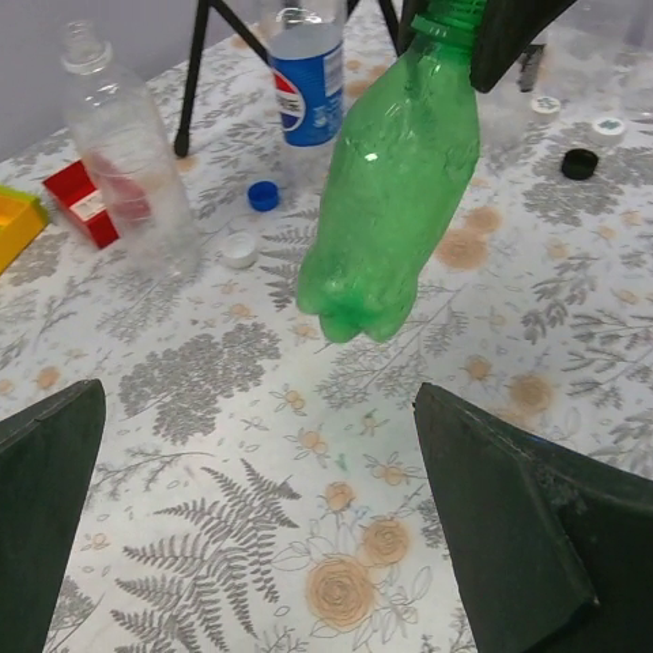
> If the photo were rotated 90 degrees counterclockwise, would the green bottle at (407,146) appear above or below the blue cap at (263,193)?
above
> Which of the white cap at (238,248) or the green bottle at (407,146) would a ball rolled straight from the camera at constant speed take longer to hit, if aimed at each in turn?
the white cap
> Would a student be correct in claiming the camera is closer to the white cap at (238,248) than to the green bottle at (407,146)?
no
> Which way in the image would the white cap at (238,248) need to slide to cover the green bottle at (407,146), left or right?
right
